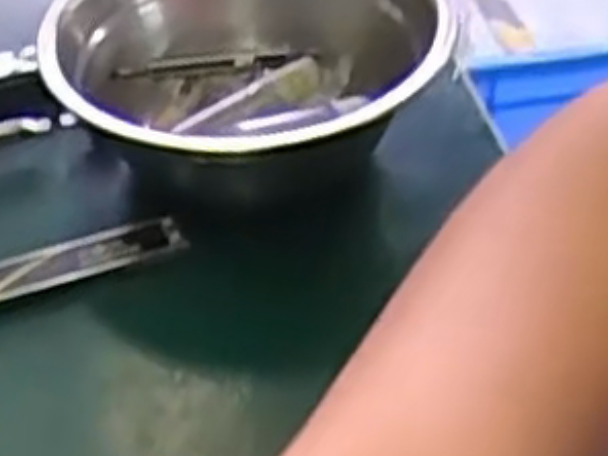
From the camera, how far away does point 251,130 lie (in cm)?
42.8

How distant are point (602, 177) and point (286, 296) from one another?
0.410ft

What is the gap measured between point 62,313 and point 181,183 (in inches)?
2.21

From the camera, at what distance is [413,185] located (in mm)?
450

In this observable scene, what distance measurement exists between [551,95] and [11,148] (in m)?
0.502

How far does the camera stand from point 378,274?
43.1cm

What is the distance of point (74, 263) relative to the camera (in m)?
0.412

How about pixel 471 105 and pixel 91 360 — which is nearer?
pixel 91 360

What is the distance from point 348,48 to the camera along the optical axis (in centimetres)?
46.8

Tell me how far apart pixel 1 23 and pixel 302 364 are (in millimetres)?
285

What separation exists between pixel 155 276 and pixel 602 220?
148mm

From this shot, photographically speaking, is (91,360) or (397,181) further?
(397,181)

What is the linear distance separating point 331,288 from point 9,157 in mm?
126

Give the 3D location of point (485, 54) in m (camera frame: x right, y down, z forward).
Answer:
(0.224, -0.218, 1.781)

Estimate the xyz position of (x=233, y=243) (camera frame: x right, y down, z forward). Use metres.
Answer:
(-0.022, 0.005, 0.423)

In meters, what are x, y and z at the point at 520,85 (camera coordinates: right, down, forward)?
(0.133, -0.089, 0.886)

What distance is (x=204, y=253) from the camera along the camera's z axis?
419 millimetres

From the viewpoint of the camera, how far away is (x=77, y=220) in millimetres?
457

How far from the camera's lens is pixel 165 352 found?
1.337 ft

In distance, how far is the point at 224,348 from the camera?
0.410 m
